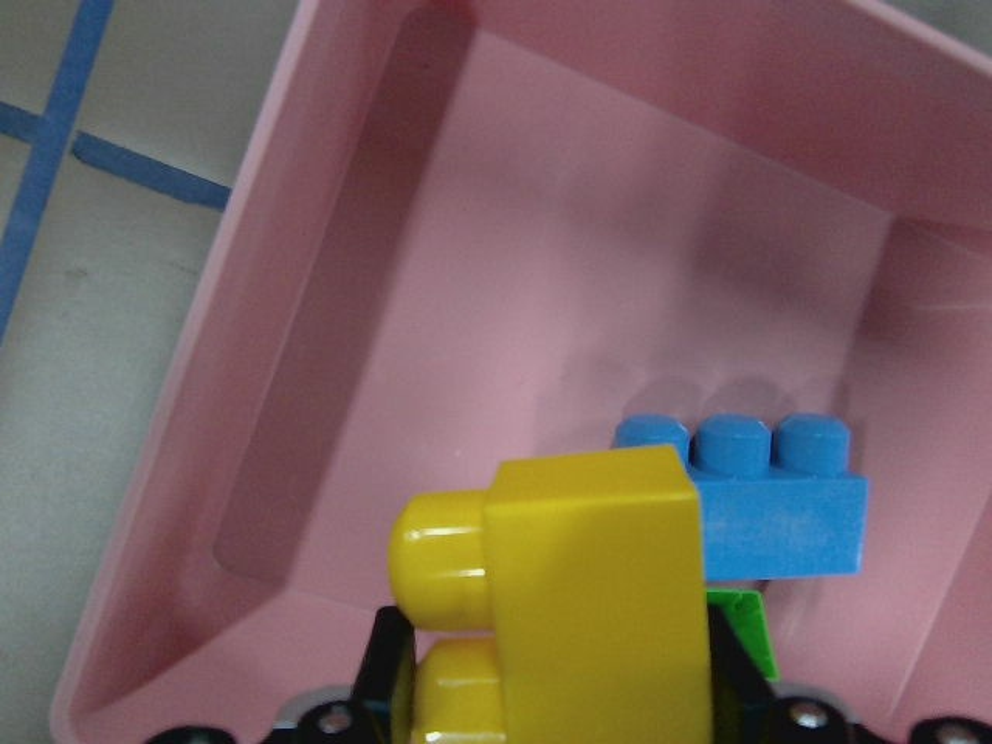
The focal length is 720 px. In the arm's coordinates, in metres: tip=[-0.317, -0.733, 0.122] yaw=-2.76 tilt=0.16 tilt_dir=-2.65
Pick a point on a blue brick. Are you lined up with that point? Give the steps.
Blue brick: pixel (783, 502)
Going straight down, the gripper lands at: (555, 632)
Error right in the picture ≈ 0.105 m
Error up in the picture ≈ -0.002 m
Picture right, in the arm's axes = (cos(yaw), sin(yaw)) = (cos(-2.76), sin(-2.76)) = (-0.928, -0.372)
Picture up, in the arm's axes = (-sin(yaw), cos(yaw)) = (0.372, -0.928)
Move = error right × picture right + error up × picture up = 0.105 × (-0.928, -0.372) + (-0.002) × (0.372, -0.928) = (-0.098, -0.037) m
Goal = tip + move = (-0.317, -0.733) + (-0.098, -0.037) = (-0.415, -0.770) m
Length of the move = √((-0.098)² + (-0.037)²) = 0.105 m
Lined up (within 0.02 m)? 0.105 ≥ 0.02, so no
